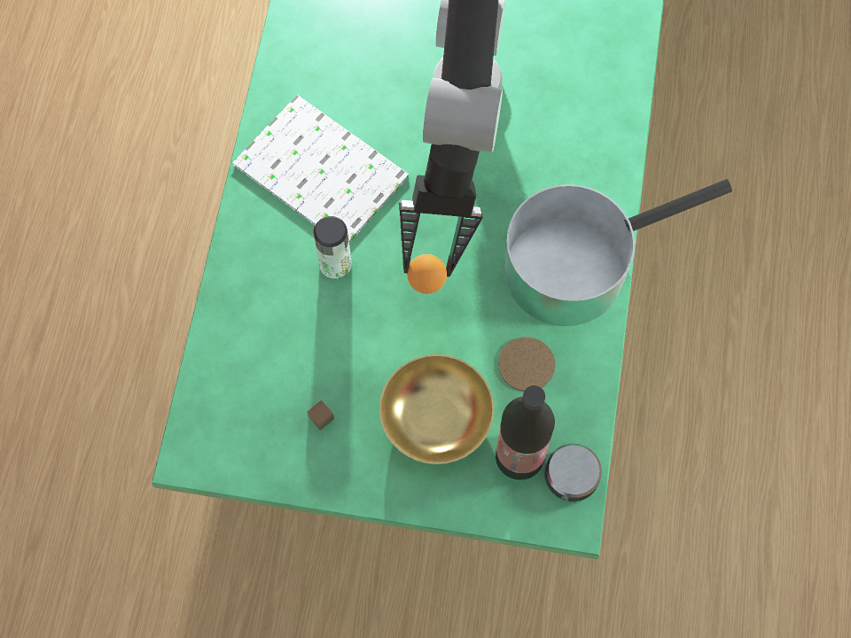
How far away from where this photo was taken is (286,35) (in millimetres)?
2326

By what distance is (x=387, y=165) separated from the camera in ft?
7.280

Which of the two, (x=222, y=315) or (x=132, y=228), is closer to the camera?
(x=222, y=315)

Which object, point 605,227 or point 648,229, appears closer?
point 605,227

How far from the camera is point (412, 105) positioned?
89.51 inches

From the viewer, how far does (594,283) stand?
2.147 metres

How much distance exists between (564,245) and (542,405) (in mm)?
473

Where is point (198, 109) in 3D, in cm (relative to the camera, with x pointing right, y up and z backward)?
(-52.3, 48.2, -302.9)

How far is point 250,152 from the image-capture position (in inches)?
87.72

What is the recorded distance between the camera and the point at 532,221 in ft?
7.107

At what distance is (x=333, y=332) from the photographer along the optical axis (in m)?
2.121

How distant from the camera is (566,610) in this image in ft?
8.569

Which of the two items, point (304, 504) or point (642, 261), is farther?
point (642, 261)

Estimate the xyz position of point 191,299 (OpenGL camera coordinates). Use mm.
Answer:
(-509, 43, -2857)

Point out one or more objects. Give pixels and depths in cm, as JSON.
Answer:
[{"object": "bottle", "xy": [525, 434], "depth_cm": 184.0}, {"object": "bowl", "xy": [436, 408], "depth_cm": 207.0}]

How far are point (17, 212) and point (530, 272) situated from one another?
1343 mm

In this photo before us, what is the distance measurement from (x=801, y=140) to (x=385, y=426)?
1459 mm

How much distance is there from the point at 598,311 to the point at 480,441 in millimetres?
293
